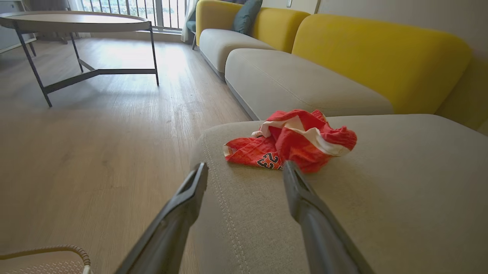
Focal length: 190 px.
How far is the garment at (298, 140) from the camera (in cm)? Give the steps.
Actual span ≈ 21.0 cm
Endpoints: (234, 139), (356, 142)
Apparent span = √((356 − 234)² + (142 − 139)²) = 122 px
Distance = focal length × actual span ÷ apparent span = 190 × 21.0 ÷ 122 = 32.7 cm
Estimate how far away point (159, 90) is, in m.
1.469
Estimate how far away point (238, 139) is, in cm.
37.9
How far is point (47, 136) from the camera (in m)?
0.885
